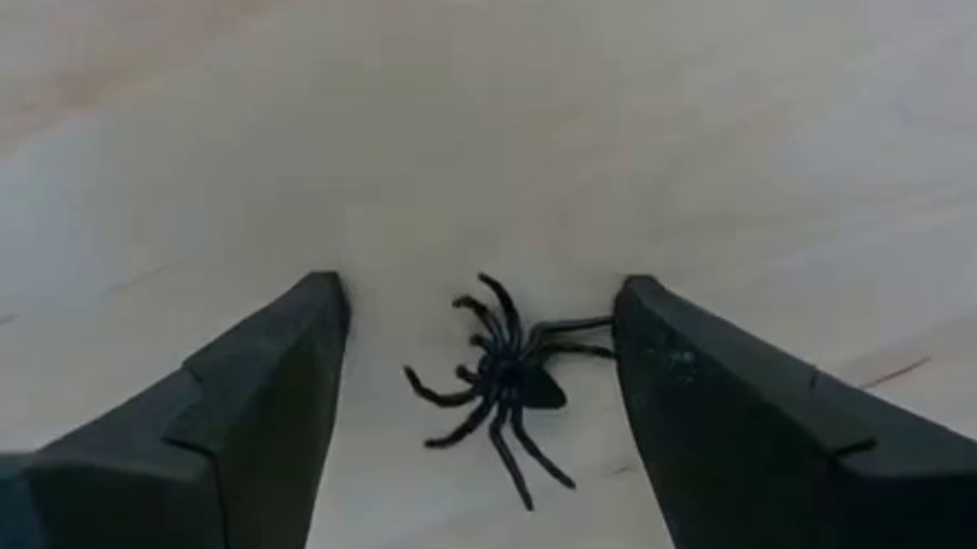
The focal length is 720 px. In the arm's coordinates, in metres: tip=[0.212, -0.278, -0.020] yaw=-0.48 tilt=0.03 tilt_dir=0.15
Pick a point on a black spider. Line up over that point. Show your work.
Black spider: at (512, 384)
Going straight down, the gripper lands at: (487, 314)
Offset right in the image ≈ 0.003 m
Offset up in the image ≈ -0.008 m
Image right, in the arm's axes = (cos(yaw), sin(yaw)) = (cos(-0.48), sin(-0.48)) = (0.887, -0.462)
Image up, in the arm's axes = (-sin(yaw), cos(yaw)) = (0.462, 0.887)
Move = offset right × image right + offset up × image up = 0.003 × (0.887, -0.462) + (-0.008) × (0.462, 0.887) = (-0.001, -0.008) m
New position = tip + move = (0.212, -0.278) + (-0.001, -0.008) = (0.211, -0.286) m
Distance to move = √((-0.001)² + (-0.008)²) = 0.008 m
Lined up to begin with (within 0.02 m)? 0.008 < 0.02, so yes
